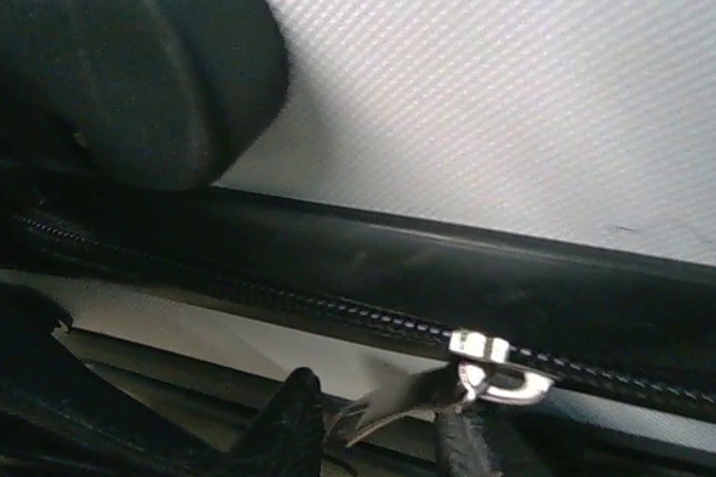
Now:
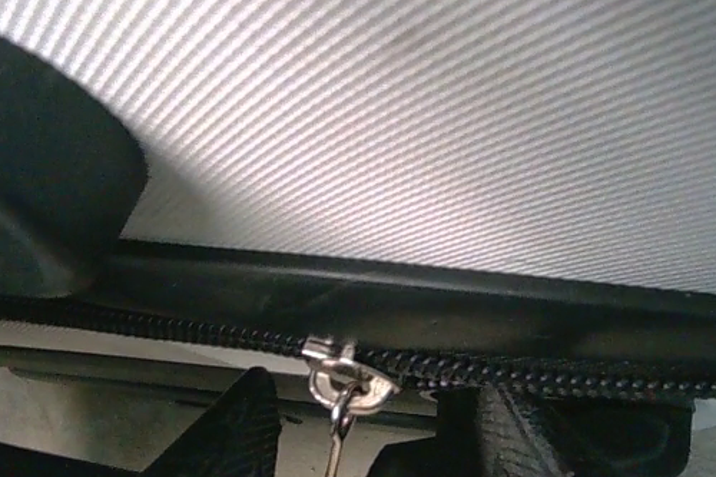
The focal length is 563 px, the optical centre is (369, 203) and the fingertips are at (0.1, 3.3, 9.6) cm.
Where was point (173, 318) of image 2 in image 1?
[262, 279]
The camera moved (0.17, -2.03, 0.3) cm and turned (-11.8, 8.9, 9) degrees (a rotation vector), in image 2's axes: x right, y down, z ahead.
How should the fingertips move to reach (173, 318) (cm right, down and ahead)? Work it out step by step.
In image 1: (262, 279)
Lens distortion: small
Corrected for the turn = (262, 279) rotated by (11.8, -8.9, -9) degrees = (174, 187)
Parallax in y = 187 - 318 = -131 px
Pixels from centre = 187 - 203 = -16 px
Depth = (focal length * move down - pixels from centre * move ahead) / parallax = (563 * (-2.03) - (-16) * 0.3) / (-131) = (-1142.89 - (-4.8)) / (-131) = -1138.09 / (-131) = 8.7 cm
Right of the camera = (x - centre x) * depth / focal length = (173 - 369) * 8.7 / 563 = -3.0 cm
Down from the camera = (y - centre y) * depth / focal length = (318 - 203) * 8.7 / 563 = 1.8 cm
Offset = (right, down, depth) - fingertips = (-3.0, 1.8, 8.7) - (0.1, 3.3, 9.6) = (-3.1, -1.5, -0.9) cm
If I closed now, would that point be between the fingertips? maybe
